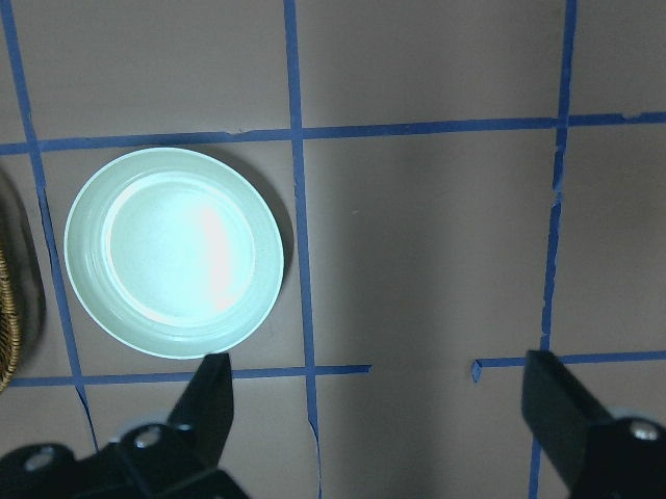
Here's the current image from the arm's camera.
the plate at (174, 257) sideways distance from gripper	17.7 centimeters to the left.
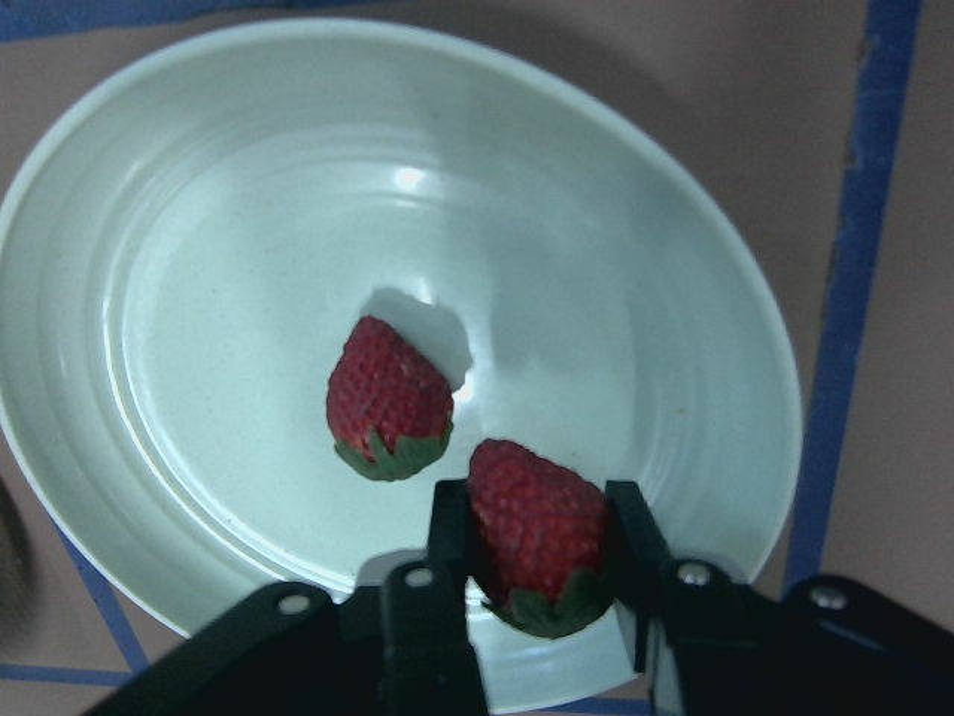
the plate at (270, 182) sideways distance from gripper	6.3 centimeters to the left.
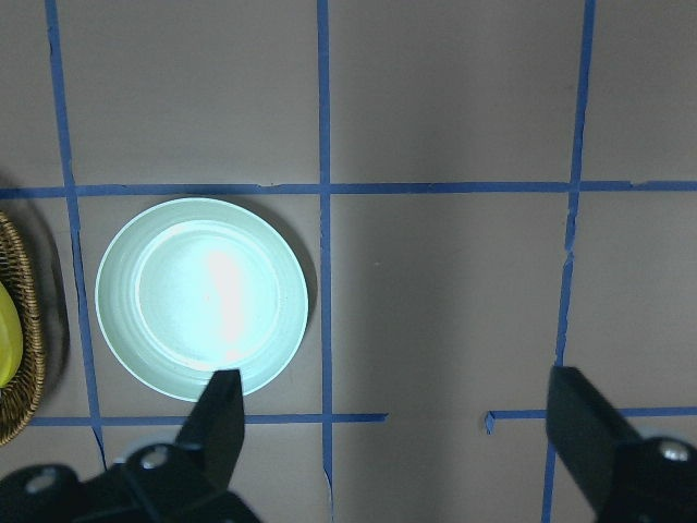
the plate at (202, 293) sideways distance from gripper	17.0 centimeters to the left.
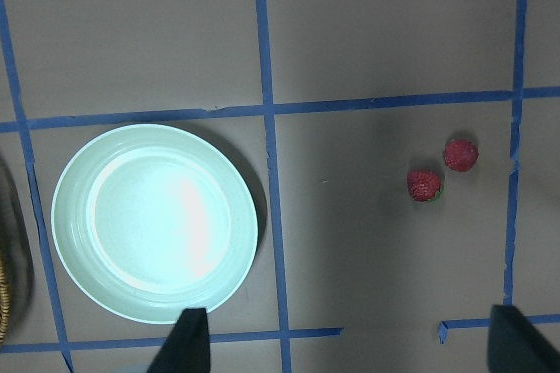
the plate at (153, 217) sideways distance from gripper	17.9 centimeters to the left.
